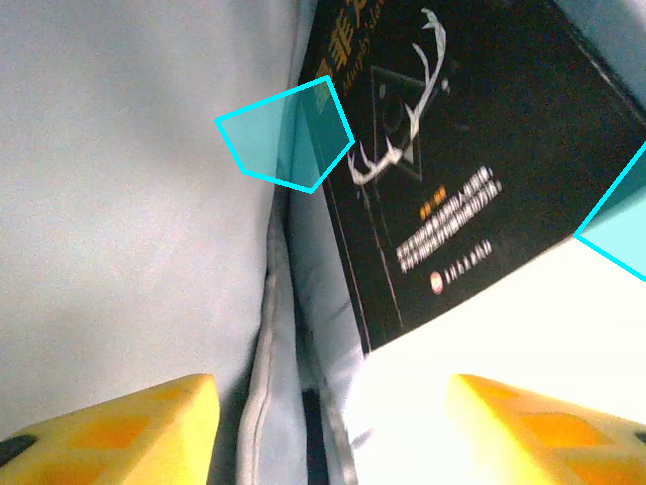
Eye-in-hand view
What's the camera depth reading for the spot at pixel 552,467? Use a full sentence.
The spot at pixel 552,467 lies at roughly 5.4 cm from the camera.
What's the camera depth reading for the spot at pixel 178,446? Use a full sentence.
The camera sees the spot at pixel 178,446 at a depth of 7.0 cm.
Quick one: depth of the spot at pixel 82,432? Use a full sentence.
The z-distance from the camera to the spot at pixel 82,432 is 6.6 cm.
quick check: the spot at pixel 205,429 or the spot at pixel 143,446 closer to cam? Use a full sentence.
Between the spot at pixel 205,429 and the spot at pixel 143,446, the one closer to the camera is the spot at pixel 143,446.
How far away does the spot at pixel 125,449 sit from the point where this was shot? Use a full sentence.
The camera is separated from the spot at pixel 125,449 by 6.0 cm.
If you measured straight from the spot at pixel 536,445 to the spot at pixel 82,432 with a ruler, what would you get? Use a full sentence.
The spot at pixel 82,432 lies at a distance from the spot at pixel 536,445 of about 7.4 cm.
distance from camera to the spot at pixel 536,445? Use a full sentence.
The spot at pixel 536,445 has a depth from the camera of 6.0 cm.
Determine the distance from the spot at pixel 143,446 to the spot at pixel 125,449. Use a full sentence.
The straight-line distance between the spot at pixel 143,446 and the spot at pixel 125,449 is 0.3 cm.
